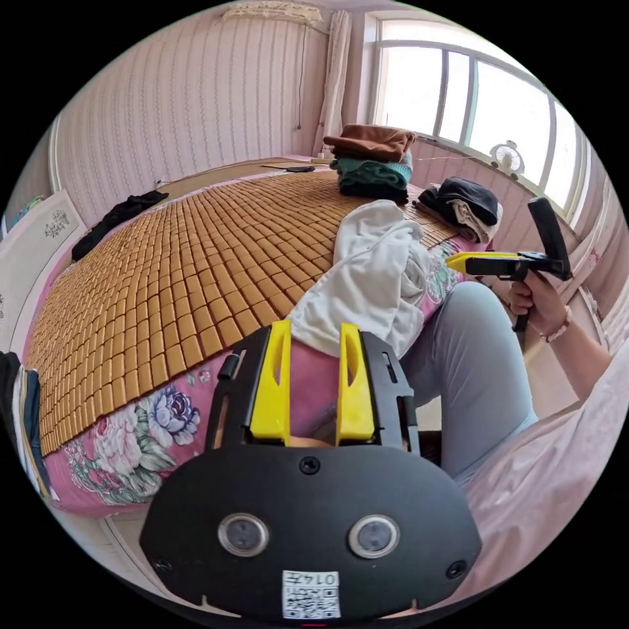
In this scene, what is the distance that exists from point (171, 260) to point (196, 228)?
18.7cm

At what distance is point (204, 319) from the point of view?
27.8 centimetres

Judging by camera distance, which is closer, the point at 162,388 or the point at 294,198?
the point at 162,388

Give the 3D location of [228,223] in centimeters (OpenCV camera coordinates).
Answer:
(-28.9, -31.5, 50.5)

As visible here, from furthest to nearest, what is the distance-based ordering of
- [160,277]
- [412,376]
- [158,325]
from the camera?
[412,376]
[160,277]
[158,325]

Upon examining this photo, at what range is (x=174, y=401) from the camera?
0.638 ft

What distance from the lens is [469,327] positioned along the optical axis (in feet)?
1.170

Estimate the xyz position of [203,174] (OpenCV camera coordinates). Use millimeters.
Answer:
(-1193, -1513, 1316)

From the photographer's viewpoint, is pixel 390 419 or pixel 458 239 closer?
pixel 390 419

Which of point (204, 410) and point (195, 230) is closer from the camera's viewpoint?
point (204, 410)

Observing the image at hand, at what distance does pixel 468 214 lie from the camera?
48.9 centimetres

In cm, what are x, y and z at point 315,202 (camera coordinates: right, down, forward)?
(-1.1, -46.1, 63.0)

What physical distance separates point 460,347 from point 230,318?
0.504 metres

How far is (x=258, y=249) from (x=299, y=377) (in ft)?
1.045

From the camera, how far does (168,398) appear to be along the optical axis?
7.68 inches

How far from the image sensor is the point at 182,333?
25.7 cm

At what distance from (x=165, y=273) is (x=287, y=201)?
516 millimetres

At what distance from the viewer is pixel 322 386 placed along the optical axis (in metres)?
0.231

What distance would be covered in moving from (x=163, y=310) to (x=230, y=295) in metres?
0.149

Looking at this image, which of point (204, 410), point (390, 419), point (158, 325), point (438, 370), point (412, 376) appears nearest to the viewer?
point (390, 419)

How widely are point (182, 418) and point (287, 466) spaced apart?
0.788 ft

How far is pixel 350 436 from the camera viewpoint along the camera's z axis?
0.199ft

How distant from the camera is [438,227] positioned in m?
0.578
